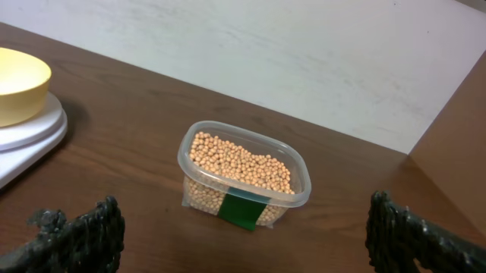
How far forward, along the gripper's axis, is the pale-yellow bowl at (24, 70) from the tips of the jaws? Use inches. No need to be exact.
9 in

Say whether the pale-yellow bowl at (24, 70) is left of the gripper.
Yes

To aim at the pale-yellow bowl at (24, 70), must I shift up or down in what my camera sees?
Up

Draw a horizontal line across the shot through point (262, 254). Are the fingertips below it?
No

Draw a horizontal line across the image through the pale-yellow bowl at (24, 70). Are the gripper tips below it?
Yes

